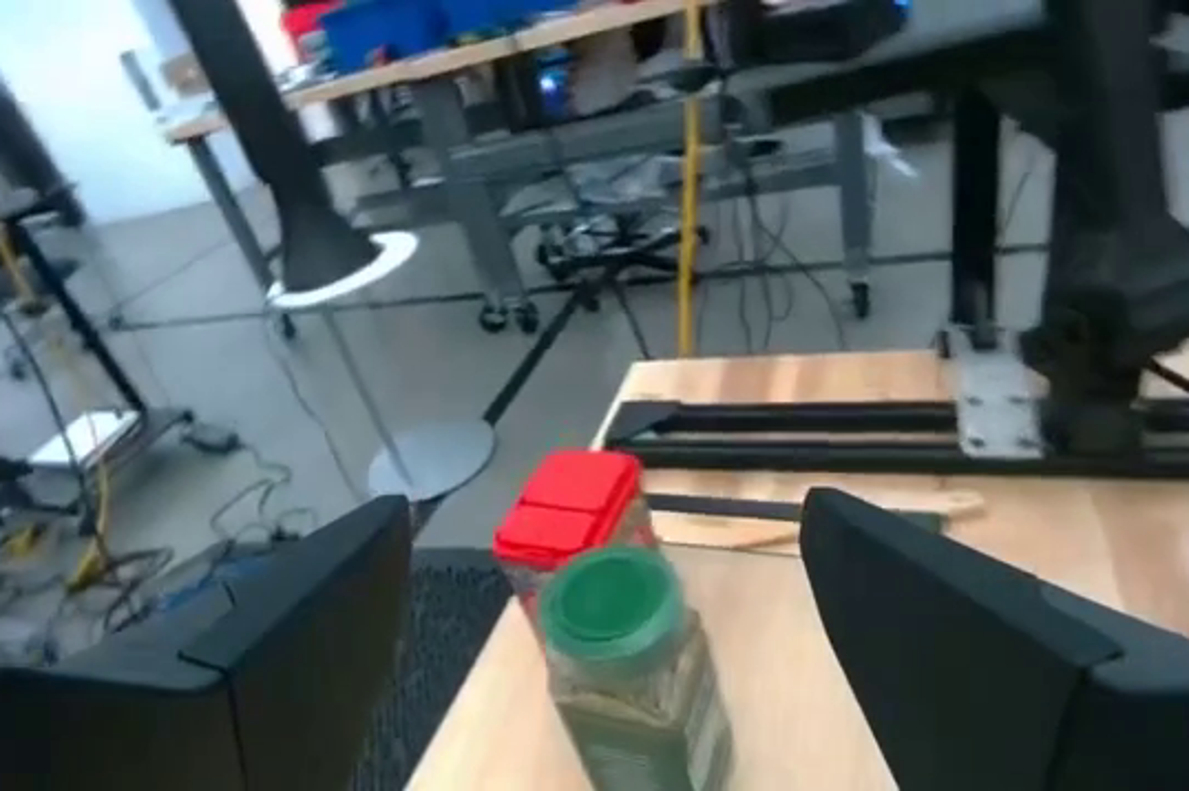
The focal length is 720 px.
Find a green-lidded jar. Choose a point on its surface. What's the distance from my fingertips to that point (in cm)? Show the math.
Where the fingertips would meet: at (618, 526), depth ~ 11.0 cm
Green-lidded jar: at (637, 692), depth ~ 21.0 cm
Ahead = object depth - fingertip depth = 21.0 - 11.0 = 10.0 cm
Right of the fingertips ~ 1.5 cm
Down from the fingertips ~ 6.6 cm
Total distance = sqrt(ahead**2 + right**2 + down**2) = sqrt(10.0**2 + 1.5**2 + 6.6**2) = 12.1 cm
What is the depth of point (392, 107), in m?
3.043
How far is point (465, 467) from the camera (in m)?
2.089
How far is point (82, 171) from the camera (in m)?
5.109
